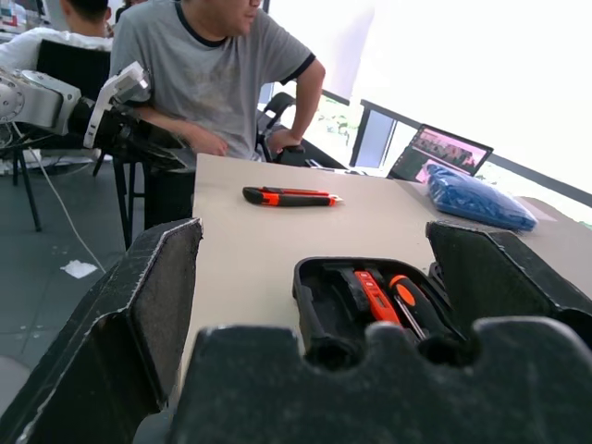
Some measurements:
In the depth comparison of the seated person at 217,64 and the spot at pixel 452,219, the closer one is the spot at pixel 452,219.
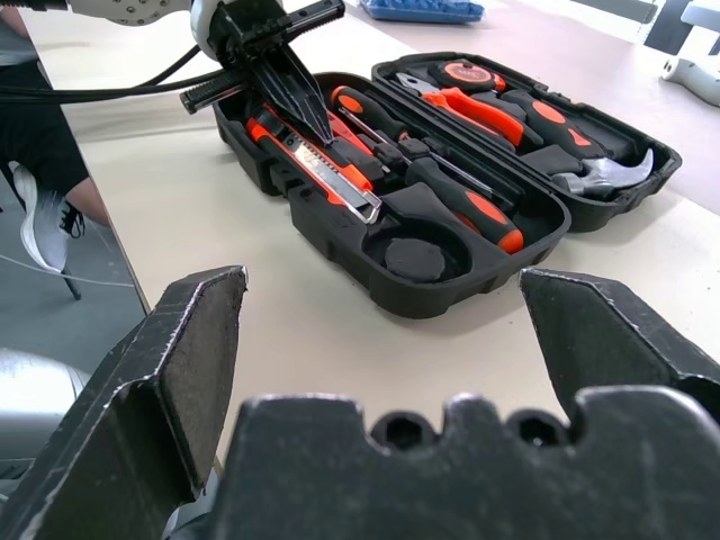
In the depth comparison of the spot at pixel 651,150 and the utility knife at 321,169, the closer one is the utility knife at 321,169.
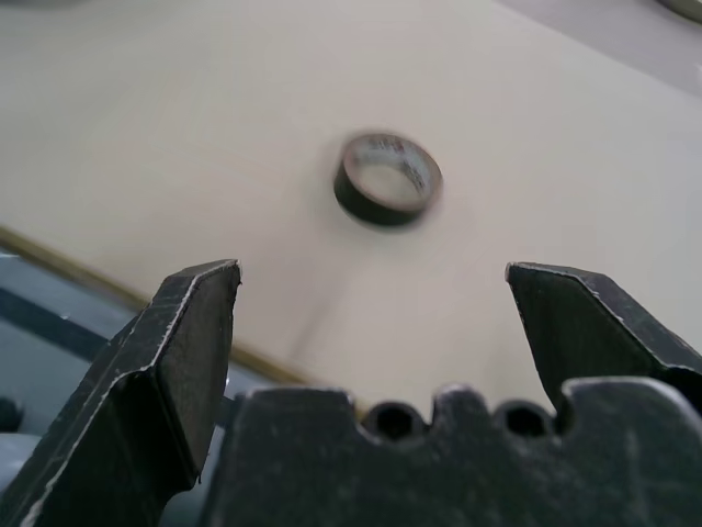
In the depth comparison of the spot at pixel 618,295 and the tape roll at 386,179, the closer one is the spot at pixel 618,295.
